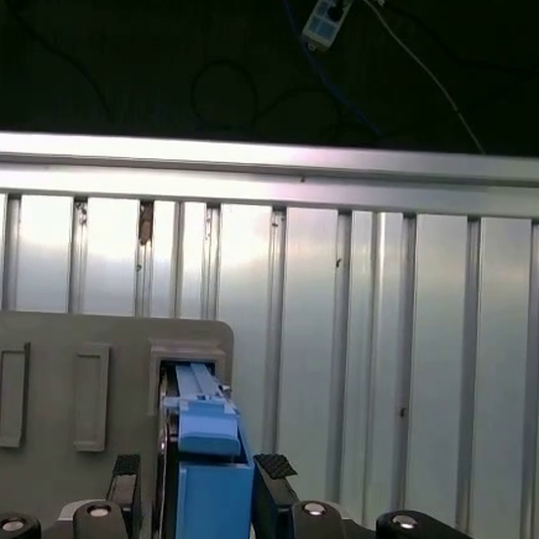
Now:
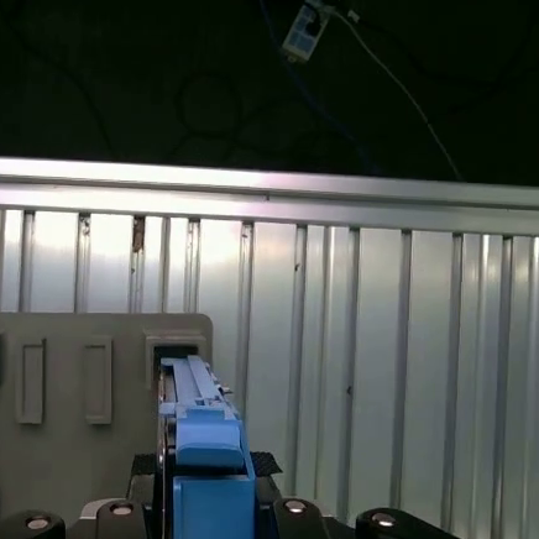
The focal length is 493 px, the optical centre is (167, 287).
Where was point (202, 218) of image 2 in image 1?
[223, 203]
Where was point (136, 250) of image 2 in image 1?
[143, 242]
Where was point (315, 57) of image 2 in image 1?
[337, 44]
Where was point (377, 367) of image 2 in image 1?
[438, 385]
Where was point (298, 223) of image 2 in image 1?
[340, 208]
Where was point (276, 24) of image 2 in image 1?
[296, 9]
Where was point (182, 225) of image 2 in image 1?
[199, 212]
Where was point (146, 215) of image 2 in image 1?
[155, 200]
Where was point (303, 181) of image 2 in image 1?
[346, 157]
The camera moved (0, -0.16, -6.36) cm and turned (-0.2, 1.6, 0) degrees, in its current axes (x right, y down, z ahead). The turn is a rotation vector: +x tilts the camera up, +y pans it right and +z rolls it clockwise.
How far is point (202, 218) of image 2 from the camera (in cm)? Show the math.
In image 1: (223, 203)
Lens distortion: small
With the camera's turn undone = (223, 203) rotated by (0.2, -1.6, 0) degrees = (209, 201)
Shift in y = 201 - 218 = -17 px
Pixels from centre = 201 - 287 = -86 px
Depth = (focal length × move down - pixels from centre × move ahead) / shift = (493 × (-0.16) - (-86) × (-6.36)) / (-17) = (-78.88 - 546.96) / (-17) = -625.84 / (-17) = 36.8 cm
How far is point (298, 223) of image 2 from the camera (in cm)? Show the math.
In image 1: (340, 208)
Lens distortion: small
With the camera's turn undone = (340, 208) rotated by (0.2, -1.6, 0) degrees = (325, 207)
Shift in x = 325 - 298 = 27 px
Pixels from centre = 325 - 167 = 158 px
Depth = (focal length × move right - pixels from centre × move ahead) / shift = (493 × 0 - 158 × (-6.36)) / 27 = (0 - (-1004.88)) / 27 = 1004.88 / 27 = 37.2 cm
